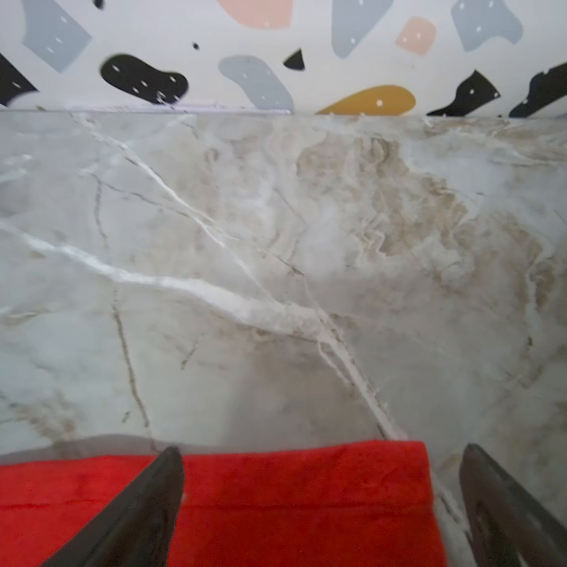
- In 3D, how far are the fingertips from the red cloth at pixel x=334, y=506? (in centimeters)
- 2.6 cm
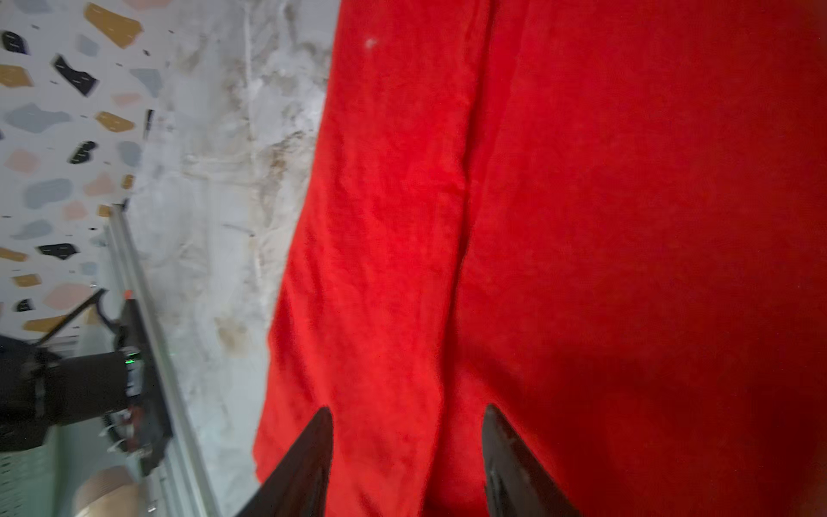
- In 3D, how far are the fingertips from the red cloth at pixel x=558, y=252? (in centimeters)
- 8.0 cm
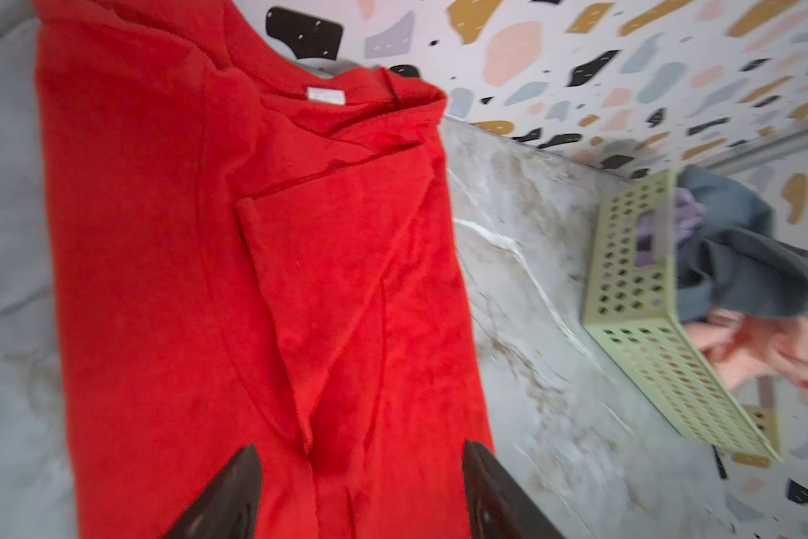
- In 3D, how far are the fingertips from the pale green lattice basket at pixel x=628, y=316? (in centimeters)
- 33.3 cm
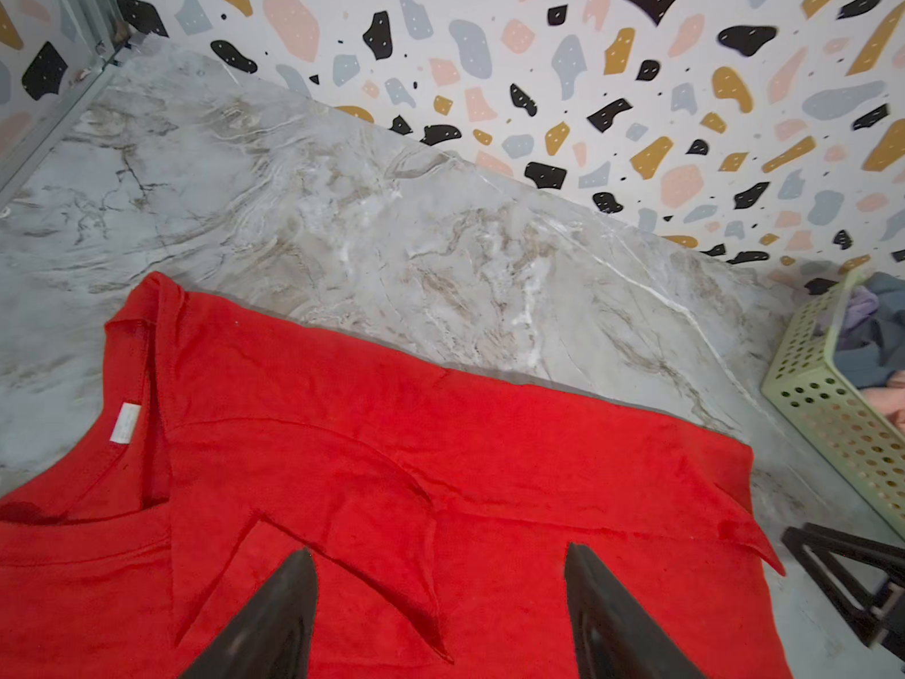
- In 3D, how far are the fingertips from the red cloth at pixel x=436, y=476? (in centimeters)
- 23.6 cm
